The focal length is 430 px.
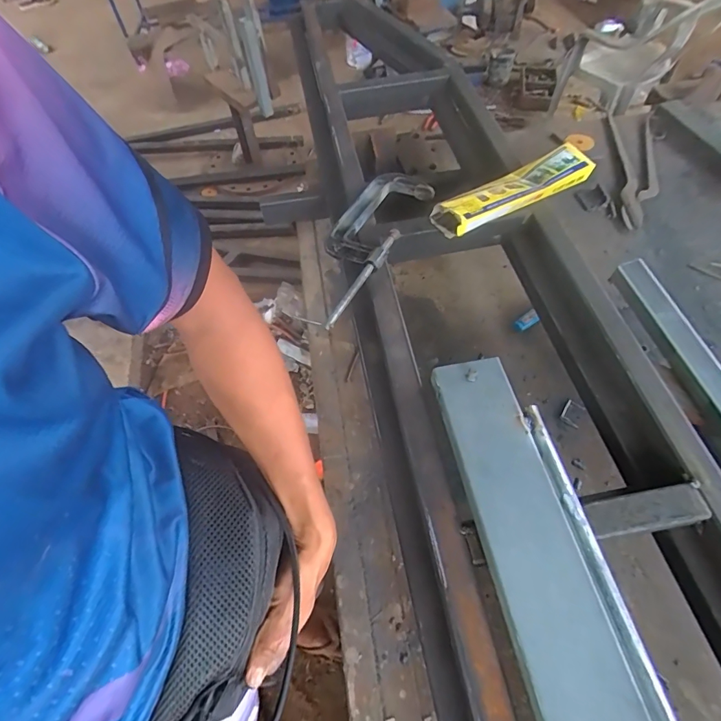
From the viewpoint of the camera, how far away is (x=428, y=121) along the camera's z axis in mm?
2251

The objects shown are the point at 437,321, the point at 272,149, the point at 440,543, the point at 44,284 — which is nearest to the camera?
the point at 44,284

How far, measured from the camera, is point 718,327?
2.540ft

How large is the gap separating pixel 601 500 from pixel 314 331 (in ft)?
1.757

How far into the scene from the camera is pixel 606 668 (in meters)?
0.385

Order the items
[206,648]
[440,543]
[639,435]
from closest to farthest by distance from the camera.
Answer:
[206,648], [440,543], [639,435]

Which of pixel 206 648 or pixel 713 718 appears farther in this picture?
pixel 713 718

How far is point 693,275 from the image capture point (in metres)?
0.843

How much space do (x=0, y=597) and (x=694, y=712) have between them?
2.242 ft

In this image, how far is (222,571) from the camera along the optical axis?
1.129 ft

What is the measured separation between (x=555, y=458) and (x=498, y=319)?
36.7cm

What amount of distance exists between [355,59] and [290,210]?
1.923 m

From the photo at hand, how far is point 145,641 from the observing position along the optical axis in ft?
0.894

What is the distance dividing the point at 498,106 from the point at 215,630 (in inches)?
106.72

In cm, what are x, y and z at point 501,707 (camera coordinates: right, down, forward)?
(13.0, 32.0, 39.7)

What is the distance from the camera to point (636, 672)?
15.14 inches

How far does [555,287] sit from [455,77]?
63.5cm

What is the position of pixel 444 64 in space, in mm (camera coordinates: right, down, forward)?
(205, -720, 1048)

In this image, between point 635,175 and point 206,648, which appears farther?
point 635,175

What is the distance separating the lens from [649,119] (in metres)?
1.149

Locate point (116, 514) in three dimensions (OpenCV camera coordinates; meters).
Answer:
(-0.149, 0.094, 0.263)

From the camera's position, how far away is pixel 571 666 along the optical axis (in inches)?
15.18

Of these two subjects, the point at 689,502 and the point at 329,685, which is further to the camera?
the point at 329,685
